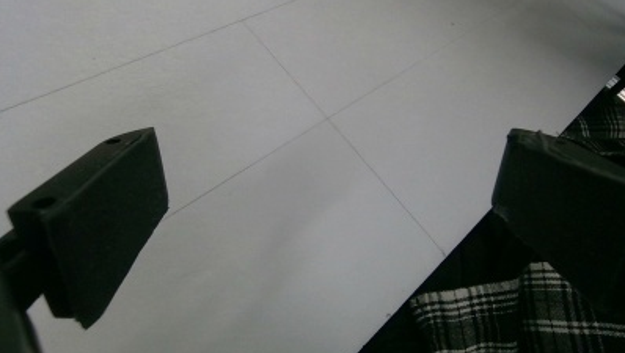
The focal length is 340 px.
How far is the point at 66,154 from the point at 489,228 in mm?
253

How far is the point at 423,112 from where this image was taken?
23.7cm

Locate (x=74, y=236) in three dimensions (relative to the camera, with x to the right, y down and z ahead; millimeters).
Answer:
(-42, 11, 60)

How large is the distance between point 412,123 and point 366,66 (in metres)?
0.052

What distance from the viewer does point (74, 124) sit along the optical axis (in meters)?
0.175

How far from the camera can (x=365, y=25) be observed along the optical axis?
0.847 feet

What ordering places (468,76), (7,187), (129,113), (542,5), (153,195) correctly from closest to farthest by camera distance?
(153,195) < (7,187) < (129,113) < (468,76) < (542,5)

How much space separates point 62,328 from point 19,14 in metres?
0.177

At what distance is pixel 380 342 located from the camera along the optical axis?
0.203 m

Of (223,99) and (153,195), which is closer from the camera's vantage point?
(153,195)

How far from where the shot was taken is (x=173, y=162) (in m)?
0.180

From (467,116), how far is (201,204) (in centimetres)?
19.2

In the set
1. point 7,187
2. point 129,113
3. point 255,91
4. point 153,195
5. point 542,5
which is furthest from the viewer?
point 542,5

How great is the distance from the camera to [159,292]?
0.505ft

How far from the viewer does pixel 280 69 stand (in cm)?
22.2

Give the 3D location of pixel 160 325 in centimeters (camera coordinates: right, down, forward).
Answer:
(-6.7, 6.6, 14.9)

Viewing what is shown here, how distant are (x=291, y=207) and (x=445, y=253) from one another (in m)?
0.093

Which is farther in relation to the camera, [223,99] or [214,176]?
[223,99]

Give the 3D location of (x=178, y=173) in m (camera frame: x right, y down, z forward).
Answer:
(-0.071, -0.002, 0.178)

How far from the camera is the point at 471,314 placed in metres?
0.225

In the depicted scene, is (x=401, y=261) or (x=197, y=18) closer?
(x=401, y=261)

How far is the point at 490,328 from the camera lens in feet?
0.734

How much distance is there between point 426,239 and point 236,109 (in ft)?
0.444
